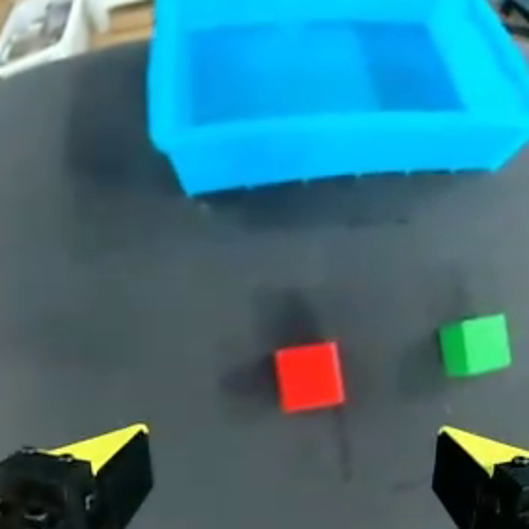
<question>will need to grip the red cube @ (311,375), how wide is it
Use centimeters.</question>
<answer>I'd say 3.2 centimeters.</answer>
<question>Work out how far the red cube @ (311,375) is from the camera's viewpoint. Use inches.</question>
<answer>Roughly 7.4 inches.</answer>
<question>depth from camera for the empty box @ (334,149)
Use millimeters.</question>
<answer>Looks like 205 millimeters.</answer>
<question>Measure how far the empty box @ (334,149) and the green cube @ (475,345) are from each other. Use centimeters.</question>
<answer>It's about 13.2 centimeters.</answer>
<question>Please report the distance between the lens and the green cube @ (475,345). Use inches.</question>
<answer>About 7.8 inches.</answer>
